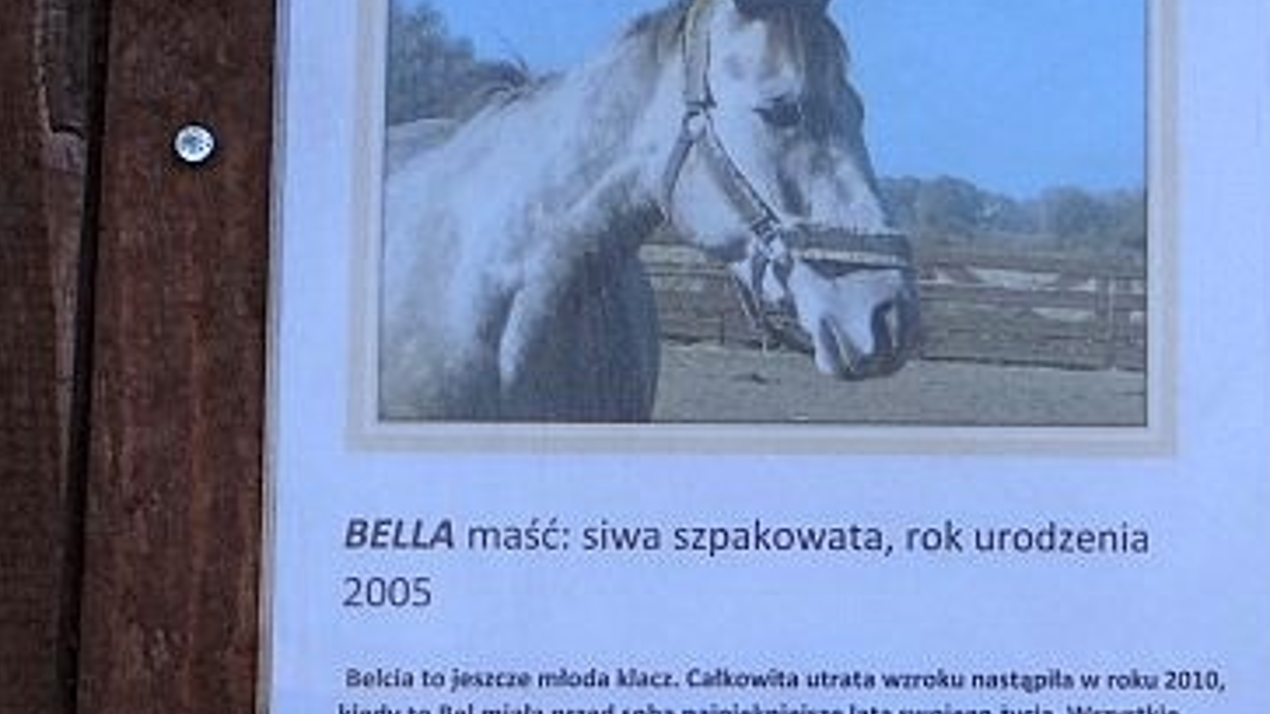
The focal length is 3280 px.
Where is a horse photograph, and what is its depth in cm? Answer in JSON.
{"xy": [760, 152], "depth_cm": 70.3}
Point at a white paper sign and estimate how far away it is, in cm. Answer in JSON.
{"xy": [781, 488], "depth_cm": 69.2}
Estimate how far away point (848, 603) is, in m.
0.689
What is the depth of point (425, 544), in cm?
68.8
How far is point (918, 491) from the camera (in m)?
0.694
